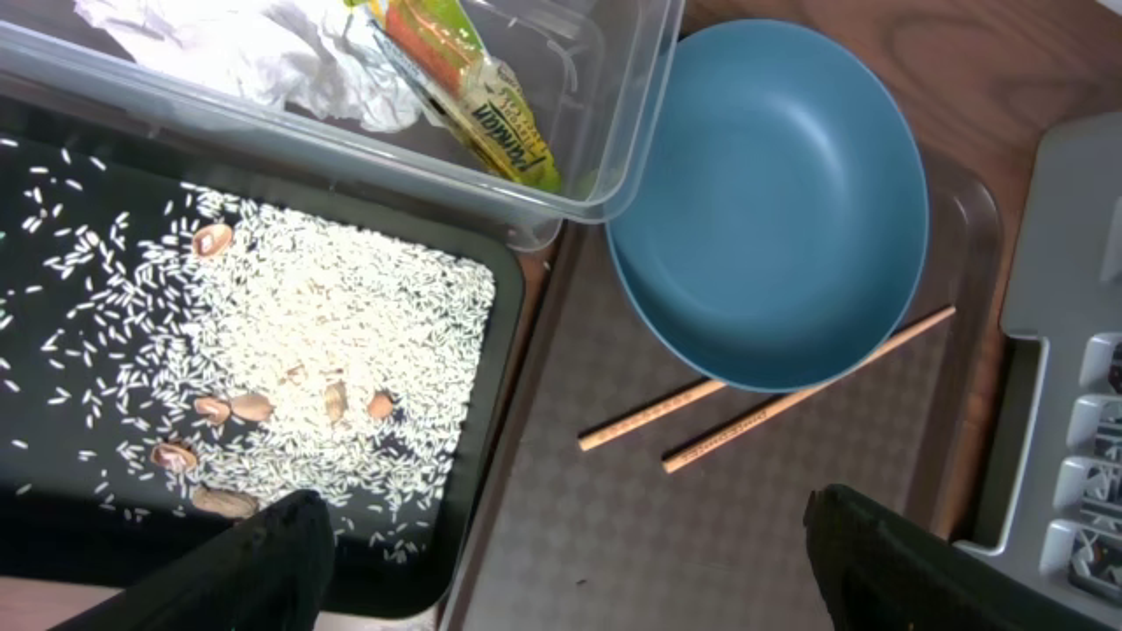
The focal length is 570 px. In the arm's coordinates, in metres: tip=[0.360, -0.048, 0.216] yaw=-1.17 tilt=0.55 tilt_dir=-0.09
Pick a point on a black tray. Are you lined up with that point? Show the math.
Black tray: at (67, 542)
Where the gripper would land: (447, 388)
Error right in the image ≈ -0.170 m
Error up in the image ≈ -0.068 m
Image right, in the arm's axes = (cos(yaw), sin(yaw)) = (cos(-1.17), sin(-1.17)) = (0.390, -0.921)
Image up, in the arm's axes = (-sin(yaw), cos(yaw)) = (0.921, 0.390)
Move = error right × image right + error up × image up = -0.170 × (0.390, -0.921) + (-0.068) × (0.921, 0.390) = (-0.129, 0.130) m
Target = tip + move = (0.360, -0.048) + (-0.129, 0.130) = (0.231, 0.082) m
Distance to move = √((-0.129)² + 0.130²) = 0.183 m
Lined up (within 0.02 m)? 0.183 ≥ 0.02, so no
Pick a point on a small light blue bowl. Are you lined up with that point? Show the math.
Small light blue bowl: at (768, 233)
Where the gripper would land: (447, 388)
Error right in the image ≈ 0.195 m
Error up in the image ≈ 0.094 m
Image right, in the arm's axes = (cos(yaw), sin(yaw)) = (cos(-1.17), sin(-1.17)) = (0.390, -0.921)
Image up, in the arm's axes = (-sin(yaw), cos(yaw)) = (0.921, 0.390)
Move = error right × image right + error up × image up = 0.195 × (0.390, -0.921) + 0.094 × (0.921, 0.390) = (0.163, -0.143) m
Target = tip + move = (0.360, -0.048) + (0.163, -0.143) = (0.523, -0.191) m
Distance to move = √(0.163² + (-0.143)²) = 0.217 m
Lined up (within 0.02 m)? 0.217 ≥ 0.02, so no
